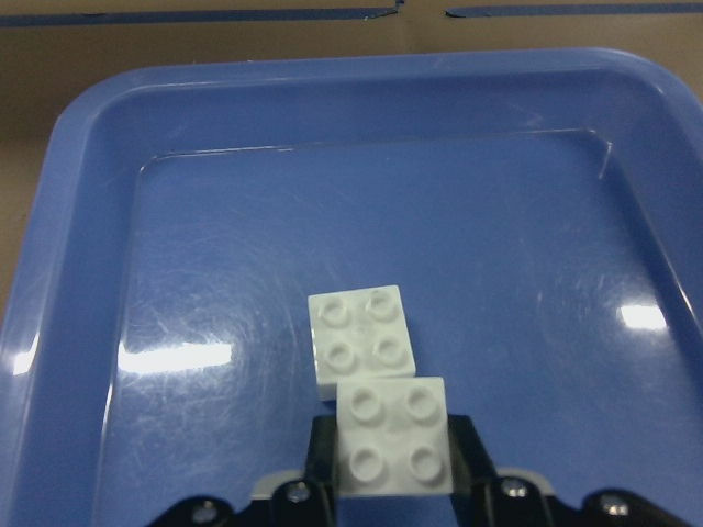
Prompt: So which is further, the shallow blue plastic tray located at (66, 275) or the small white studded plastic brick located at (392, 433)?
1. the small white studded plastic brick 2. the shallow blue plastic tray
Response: 2. the shallow blue plastic tray

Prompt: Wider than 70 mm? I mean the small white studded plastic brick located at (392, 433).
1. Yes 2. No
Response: 2. No

